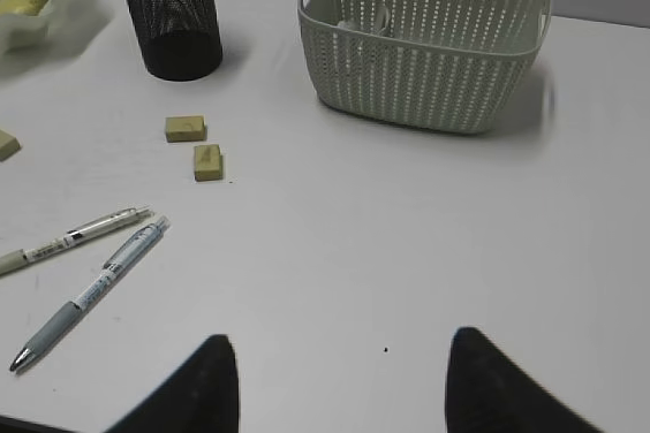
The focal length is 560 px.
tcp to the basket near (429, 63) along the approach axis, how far Roughly 36.8 cm ahead of the tips.
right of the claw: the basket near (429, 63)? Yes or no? yes
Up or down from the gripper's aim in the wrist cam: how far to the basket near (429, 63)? 2.5 cm up in the wrist view.
